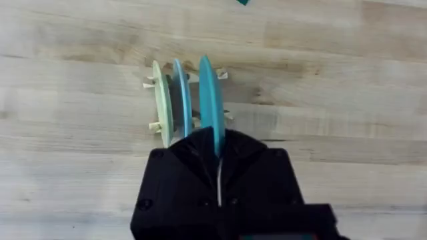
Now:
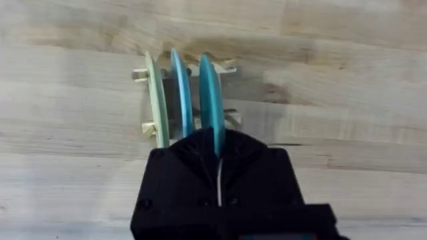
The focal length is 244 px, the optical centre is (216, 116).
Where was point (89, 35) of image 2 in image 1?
[106, 51]
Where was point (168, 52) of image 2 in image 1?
[170, 63]
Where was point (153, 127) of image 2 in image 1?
[159, 125]
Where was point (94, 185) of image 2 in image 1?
[107, 178]
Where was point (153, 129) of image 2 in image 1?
[158, 127]
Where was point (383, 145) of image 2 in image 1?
[358, 139]
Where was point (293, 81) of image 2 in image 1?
[276, 86]
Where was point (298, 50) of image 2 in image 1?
[279, 60]
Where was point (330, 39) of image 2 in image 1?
[305, 50]
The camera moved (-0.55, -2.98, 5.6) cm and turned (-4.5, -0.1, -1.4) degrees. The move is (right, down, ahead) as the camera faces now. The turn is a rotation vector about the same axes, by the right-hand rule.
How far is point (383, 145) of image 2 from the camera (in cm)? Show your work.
In image 1: (358, 139)
Lens distortion: small
Without the rotation = (358, 139) rotated by (4.5, 0.1, 1.4) degrees = (358, 123)
Parallax in x = 358 - 383 = -25 px
Pixels from centre = 358 - 216 = 142 px
Depth = (focal length × move right - pixels from centre × move ahead) / parallax = (244 × (-0.55) - 142 × 5.6) / (-25) = (-134.2 - 795.2) / (-25) = -929.4 / (-25) = 37.2 cm
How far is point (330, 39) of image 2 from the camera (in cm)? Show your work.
In image 1: (305, 50)
Lens distortion: small
Without the rotation = (305, 50) rotated by (4.5, 0.1, 1.4) degrees = (310, 31)
Parallax in x = 310 - 330 = -20 px
Pixels from centre = 310 - 216 = 94 px
Depth = (focal length × move right - pixels from centre × move ahead) / parallax = (244 × (-0.55) - 94 × 5.6) / (-20) = (-134.2 - 526.4) / (-20) = -660.6 / (-20) = 33.0 cm
